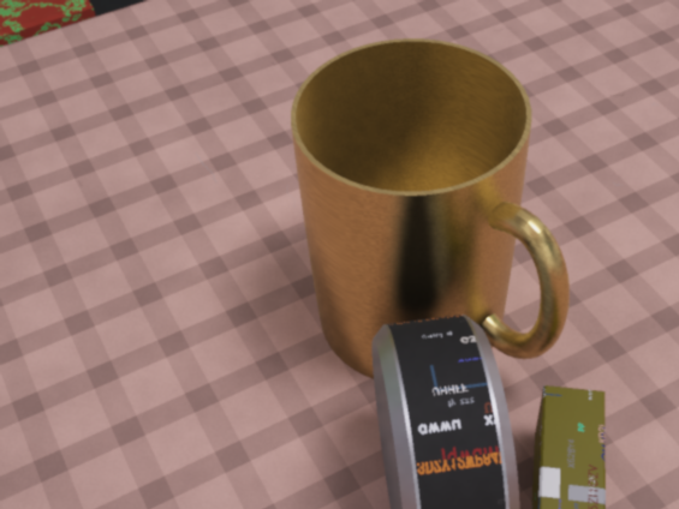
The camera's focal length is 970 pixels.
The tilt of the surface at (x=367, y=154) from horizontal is 89°.
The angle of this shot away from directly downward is 42°.
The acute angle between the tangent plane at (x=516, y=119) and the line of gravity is 0°.
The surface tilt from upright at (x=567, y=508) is 90°.
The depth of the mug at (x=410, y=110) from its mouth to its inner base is 107 mm.
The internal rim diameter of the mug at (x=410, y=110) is 79 mm.
